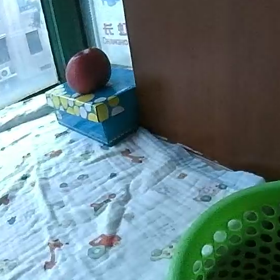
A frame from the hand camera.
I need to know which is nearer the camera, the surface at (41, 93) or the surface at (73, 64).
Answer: the surface at (73, 64)
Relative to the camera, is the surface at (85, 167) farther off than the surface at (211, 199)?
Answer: yes
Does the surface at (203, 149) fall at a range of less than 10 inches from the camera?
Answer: no
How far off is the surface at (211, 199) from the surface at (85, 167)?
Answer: about 9.1 inches
